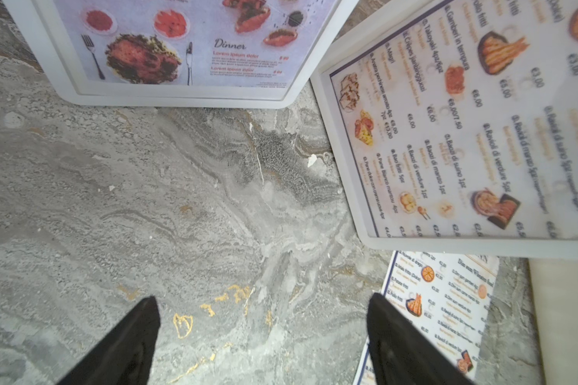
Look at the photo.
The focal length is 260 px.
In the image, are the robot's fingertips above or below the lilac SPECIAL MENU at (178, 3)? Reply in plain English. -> The robot's fingertips appear below the lilac SPECIAL MENU at (178, 3) in the image.
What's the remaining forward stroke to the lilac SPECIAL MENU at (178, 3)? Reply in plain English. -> Depth-wise, along the approach, the lilac SPECIAL MENU at (178, 3) lies in front of the fingers by 8.1 cm.
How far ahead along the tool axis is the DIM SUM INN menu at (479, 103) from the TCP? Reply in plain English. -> Moving straight along its axis, the tool tip reaches the level of the DIM SUM INN menu at (479, 103) after 8.6 cm.
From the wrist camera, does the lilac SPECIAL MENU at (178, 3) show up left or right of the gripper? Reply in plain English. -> To line up with the lilac SPECIAL MENU at (178, 3), the gripper must shift left.
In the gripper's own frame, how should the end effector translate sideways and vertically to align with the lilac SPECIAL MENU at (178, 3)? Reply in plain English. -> The alignment correction needed for the lilac SPECIAL MENU at (178, 3) in the end effector's frame is 4.0 cm to the left and 9.4 cm up.
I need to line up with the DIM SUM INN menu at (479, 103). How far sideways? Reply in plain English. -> The left-right offset of the DIM SUM INN menu at (479, 103) with respect to the end effector is 12.7 cm to the right.
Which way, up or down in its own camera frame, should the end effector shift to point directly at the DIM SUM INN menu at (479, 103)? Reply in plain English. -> In the gripper's camera frame, the direction toward the DIM SUM INN menu at (479, 103) is up.
